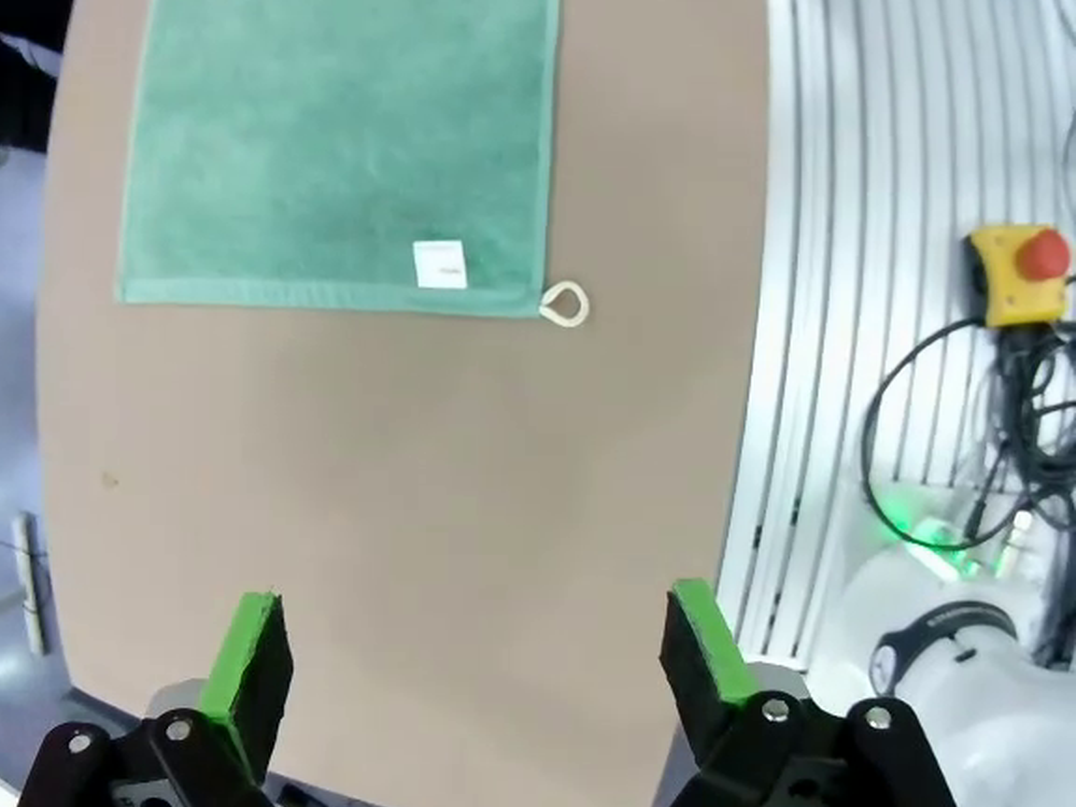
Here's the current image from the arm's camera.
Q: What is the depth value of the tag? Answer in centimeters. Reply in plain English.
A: 43.7 cm, roughly.
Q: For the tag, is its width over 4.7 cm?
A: No
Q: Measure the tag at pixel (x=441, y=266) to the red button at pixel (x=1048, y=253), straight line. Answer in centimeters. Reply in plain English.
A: It comes to 45.3 cm.
